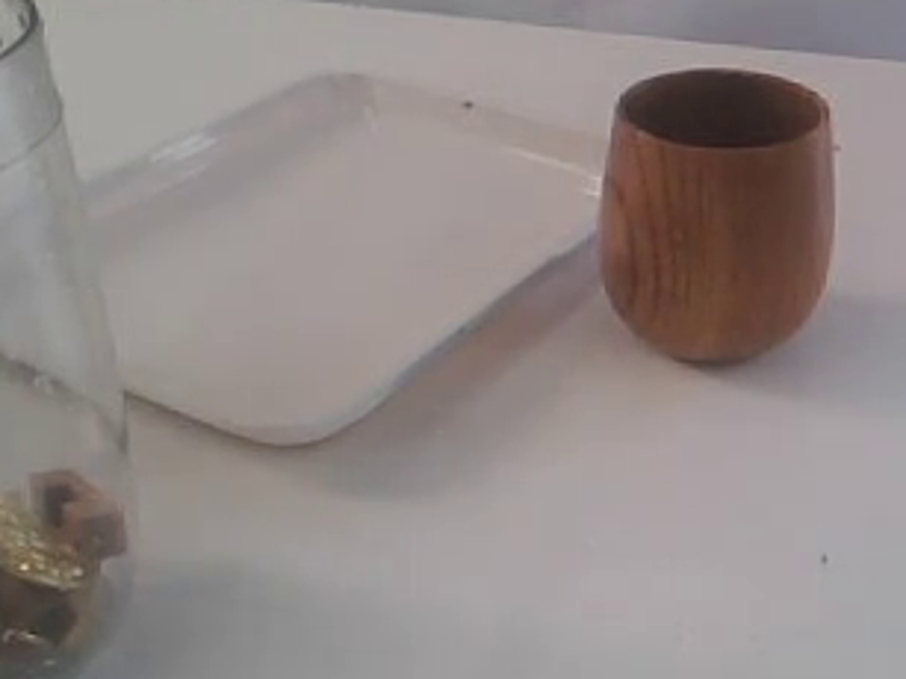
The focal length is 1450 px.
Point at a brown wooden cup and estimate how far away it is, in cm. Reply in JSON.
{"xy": [715, 211], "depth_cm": 43.4}
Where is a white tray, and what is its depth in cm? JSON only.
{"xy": [320, 258], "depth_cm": 52.3}
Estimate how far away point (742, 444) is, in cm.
43.9
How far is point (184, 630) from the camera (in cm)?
36.7
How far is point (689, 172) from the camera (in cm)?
42.8
